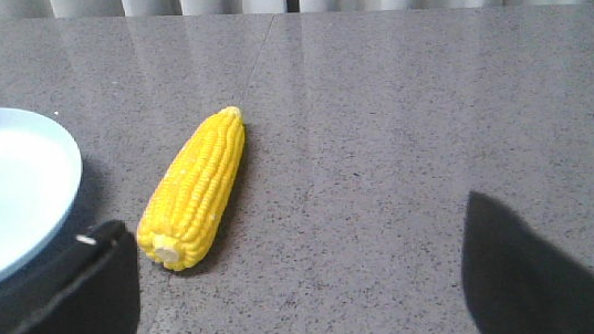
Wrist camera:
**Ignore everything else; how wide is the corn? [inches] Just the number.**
1.9

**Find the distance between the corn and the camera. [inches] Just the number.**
14.2

